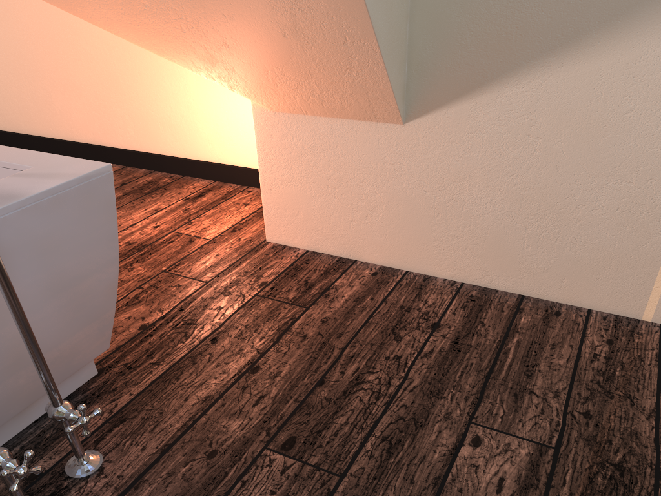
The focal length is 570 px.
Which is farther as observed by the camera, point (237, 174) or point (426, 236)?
point (237, 174)

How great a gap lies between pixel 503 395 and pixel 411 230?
0.71 meters

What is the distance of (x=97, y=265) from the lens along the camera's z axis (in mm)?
1363

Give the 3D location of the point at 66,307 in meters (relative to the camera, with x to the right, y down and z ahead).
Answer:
(-0.62, 0.08, 1.33)

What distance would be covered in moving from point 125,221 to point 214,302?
89 centimetres

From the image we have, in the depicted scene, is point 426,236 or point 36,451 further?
point 426,236

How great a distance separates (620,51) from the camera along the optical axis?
1.49 meters

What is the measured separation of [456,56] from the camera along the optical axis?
5.51 ft

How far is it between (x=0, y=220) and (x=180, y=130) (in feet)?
6.83

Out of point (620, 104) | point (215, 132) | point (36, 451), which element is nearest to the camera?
point (36, 451)

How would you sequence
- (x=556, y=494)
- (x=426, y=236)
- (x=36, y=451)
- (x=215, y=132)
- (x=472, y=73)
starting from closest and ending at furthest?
(x=556, y=494)
(x=36, y=451)
(x=472, y=73)
(x=426, y=236)
(x=215, y=132)

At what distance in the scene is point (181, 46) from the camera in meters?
1.87

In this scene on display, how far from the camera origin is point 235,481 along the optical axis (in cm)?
134

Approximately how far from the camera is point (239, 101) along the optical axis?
2.77 m

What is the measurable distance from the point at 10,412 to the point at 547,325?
154 cm

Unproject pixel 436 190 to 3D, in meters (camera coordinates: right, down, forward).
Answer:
(0.35, -0.27, 1.92)

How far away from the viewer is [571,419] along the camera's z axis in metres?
1.47

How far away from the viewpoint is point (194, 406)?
1.55 m

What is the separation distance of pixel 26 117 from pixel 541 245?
3190 millimetres

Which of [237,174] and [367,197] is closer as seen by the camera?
[367,197]

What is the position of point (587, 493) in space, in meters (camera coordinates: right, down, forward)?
(0.58, 0.50, 1.28)

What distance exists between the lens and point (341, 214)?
2.15 meters

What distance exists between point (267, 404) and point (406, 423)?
1.24ft
